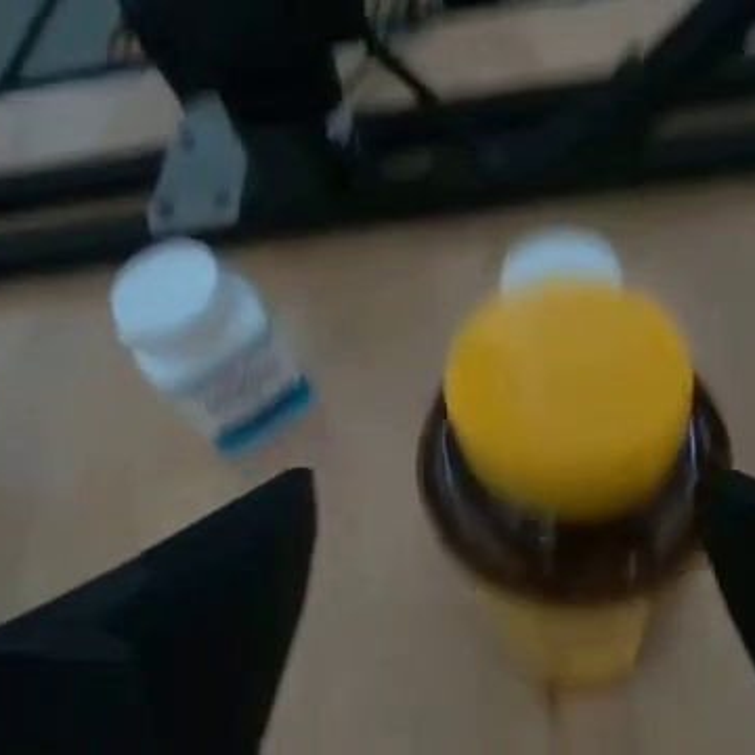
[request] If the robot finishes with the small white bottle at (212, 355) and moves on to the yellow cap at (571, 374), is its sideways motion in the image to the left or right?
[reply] Right
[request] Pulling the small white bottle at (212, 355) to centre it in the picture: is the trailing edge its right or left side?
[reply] Left
